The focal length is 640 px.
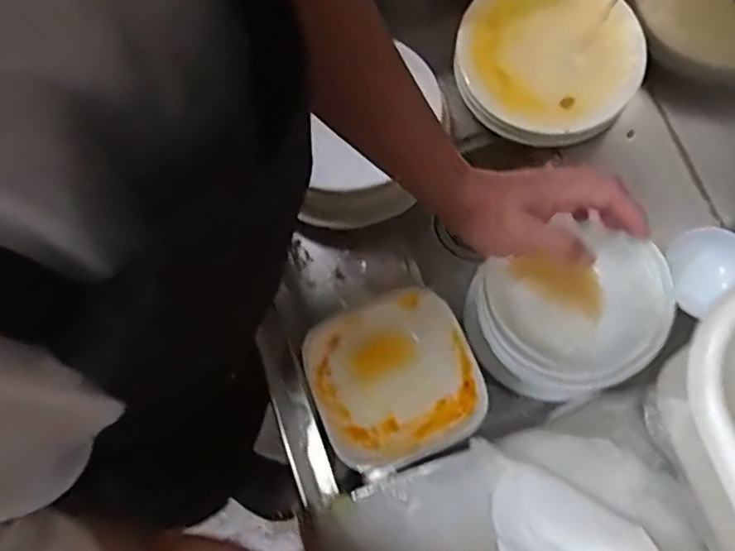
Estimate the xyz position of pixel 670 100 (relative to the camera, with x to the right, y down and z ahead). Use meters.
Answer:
(0.397, -0.230, 0.836)

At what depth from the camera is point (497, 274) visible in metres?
0.684

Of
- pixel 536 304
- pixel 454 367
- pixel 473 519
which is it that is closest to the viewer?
pixel 473 519

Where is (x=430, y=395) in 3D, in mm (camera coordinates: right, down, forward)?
(61, 115, 612)

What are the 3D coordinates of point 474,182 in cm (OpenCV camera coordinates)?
(8.3, -7.2, 49.5)

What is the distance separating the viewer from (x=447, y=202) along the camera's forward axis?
0.501m

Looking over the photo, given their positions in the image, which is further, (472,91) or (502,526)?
(472,91)

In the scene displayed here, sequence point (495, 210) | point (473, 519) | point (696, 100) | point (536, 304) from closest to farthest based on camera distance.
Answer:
point (495, 210) → point (473, 519) → point (536, 304) → point (696, 100)

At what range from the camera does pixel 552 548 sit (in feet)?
1.628

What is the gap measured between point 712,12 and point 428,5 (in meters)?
0.350

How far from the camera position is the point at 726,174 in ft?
2.615

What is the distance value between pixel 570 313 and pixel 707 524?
225mm

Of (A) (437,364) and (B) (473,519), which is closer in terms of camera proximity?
(B) (473,519)

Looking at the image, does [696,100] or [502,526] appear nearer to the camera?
[502,526]

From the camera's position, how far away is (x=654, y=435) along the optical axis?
55.4 cm

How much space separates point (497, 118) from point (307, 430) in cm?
48.2

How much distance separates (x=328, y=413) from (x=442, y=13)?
1.806 feet

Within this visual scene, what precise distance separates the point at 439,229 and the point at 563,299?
270 mm

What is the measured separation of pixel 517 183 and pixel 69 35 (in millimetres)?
361

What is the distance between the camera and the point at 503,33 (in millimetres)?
837

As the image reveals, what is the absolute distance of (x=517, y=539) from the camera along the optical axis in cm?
49.6

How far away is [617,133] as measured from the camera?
86.4 cm

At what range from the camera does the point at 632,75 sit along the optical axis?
0.793m
